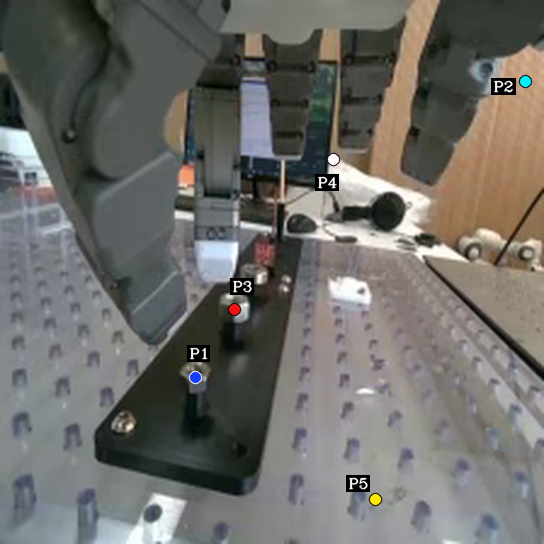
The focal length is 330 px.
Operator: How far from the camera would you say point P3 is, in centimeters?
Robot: roughly 20.9 centimeters
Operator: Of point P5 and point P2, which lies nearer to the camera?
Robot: point P5
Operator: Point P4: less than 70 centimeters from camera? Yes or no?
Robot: no
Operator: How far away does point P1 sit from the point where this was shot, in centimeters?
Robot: roughly 14.8 centimeters
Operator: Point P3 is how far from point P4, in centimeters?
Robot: roughly 107.0 centimeters
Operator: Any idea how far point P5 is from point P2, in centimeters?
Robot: roughly 318.9 centimeters
